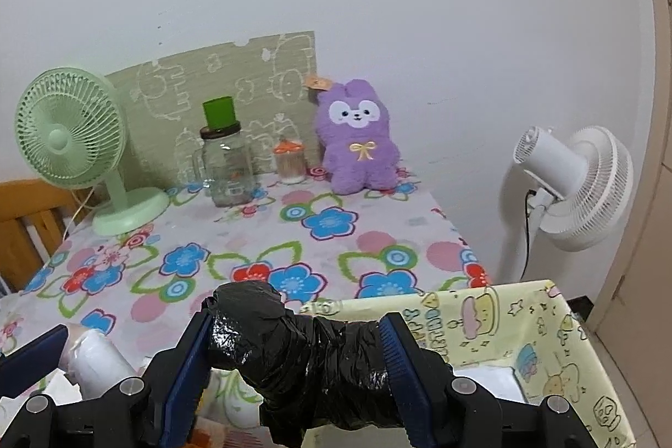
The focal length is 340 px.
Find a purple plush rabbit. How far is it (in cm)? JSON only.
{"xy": [358, 138], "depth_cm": 55.1}
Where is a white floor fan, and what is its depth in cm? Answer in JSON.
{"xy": [570, 182], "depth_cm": 51.6}
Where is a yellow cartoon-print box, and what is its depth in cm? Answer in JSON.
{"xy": [570, 352], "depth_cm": 16.0}
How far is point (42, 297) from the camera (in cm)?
42.4
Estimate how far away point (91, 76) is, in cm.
40.4
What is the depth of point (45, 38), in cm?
51.0
